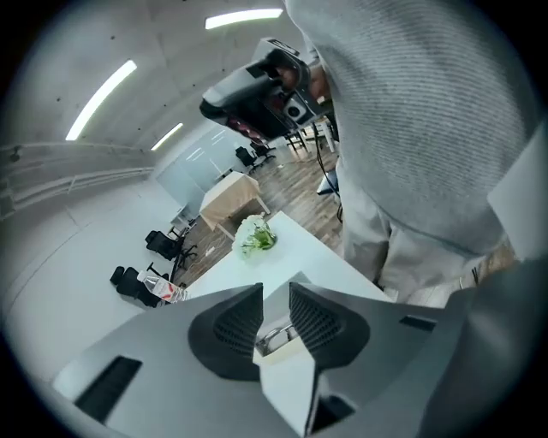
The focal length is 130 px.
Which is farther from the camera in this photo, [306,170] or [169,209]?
[169,209]

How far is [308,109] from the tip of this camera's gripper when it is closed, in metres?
0.21

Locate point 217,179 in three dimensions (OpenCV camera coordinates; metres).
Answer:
(-2.372, -1.641, 4.942)

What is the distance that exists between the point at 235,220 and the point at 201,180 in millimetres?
3351

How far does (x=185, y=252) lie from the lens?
270.0 cm

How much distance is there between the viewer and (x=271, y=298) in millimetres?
245

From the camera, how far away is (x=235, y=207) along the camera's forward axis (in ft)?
6.11

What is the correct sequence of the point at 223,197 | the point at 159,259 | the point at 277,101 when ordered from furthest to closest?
the point at 159,259 > the point at 223,197 > the point at 277,101

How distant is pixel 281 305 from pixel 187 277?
2803mm

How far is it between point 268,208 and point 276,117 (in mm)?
2121

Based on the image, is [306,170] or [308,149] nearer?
[306,170]

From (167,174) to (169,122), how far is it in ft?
6.63

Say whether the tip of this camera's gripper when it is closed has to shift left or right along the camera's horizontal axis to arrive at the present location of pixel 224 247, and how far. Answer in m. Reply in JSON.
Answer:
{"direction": "left", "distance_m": 0.919}

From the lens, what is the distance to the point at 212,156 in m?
4.62

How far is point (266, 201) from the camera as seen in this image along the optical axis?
2517mm

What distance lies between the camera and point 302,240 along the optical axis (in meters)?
0.38

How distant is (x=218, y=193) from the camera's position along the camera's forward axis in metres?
1.76

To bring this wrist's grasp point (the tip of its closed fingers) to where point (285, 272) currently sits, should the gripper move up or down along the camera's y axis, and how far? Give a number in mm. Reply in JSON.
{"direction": "down", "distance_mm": 91}

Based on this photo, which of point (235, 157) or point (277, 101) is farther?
point (235, 157)

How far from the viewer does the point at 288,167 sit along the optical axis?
3.25 meters

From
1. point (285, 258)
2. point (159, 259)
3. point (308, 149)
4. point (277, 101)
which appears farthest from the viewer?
point (308, 149)

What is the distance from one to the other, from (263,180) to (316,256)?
343.7 cm

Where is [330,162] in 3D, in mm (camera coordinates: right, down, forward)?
(1115, -1114, 2330)

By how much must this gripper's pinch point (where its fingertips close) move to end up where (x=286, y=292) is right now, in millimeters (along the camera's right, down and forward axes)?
(17, 103, 140)

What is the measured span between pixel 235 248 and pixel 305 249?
8.63 inches

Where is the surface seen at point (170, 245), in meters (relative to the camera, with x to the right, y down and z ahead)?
(-2.512, 0.635, 2.606)

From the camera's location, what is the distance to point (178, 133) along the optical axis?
3.81 metres
